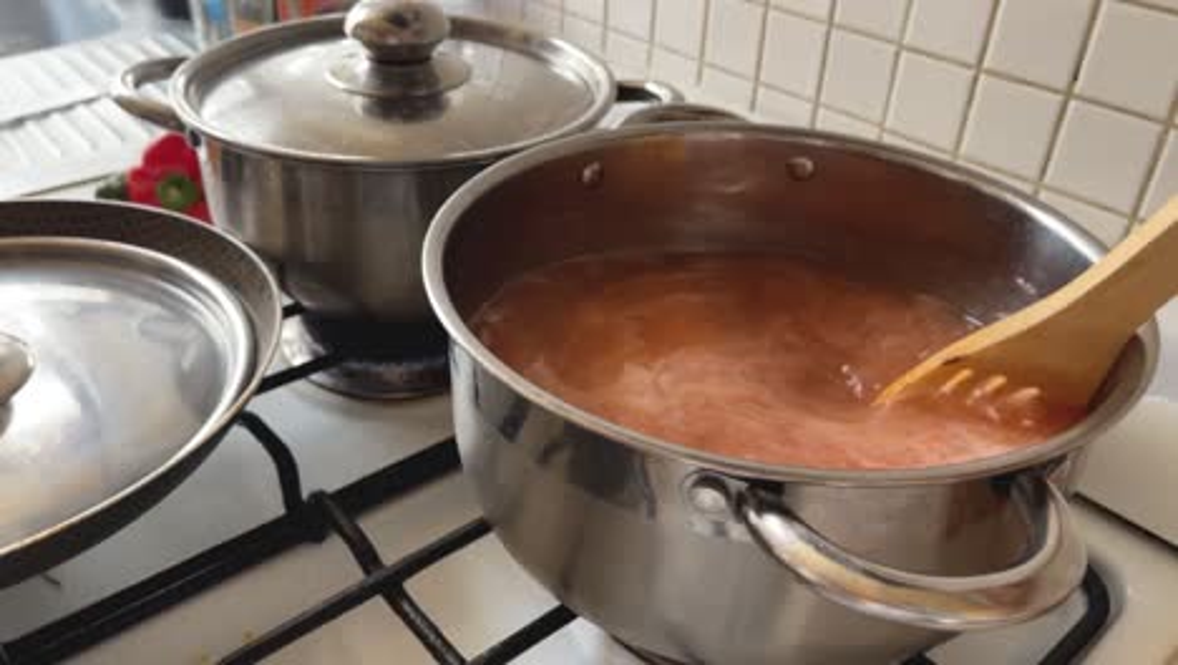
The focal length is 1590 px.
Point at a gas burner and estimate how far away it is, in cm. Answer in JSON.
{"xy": [368, 361], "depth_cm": 77.2}
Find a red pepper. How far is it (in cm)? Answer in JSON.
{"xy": [169, 177], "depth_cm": 84.1}
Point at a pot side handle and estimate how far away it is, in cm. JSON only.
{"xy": [930, 590], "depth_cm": 49.6}
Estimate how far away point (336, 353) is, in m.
0.765
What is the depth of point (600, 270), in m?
0.741
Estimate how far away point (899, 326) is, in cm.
71.7
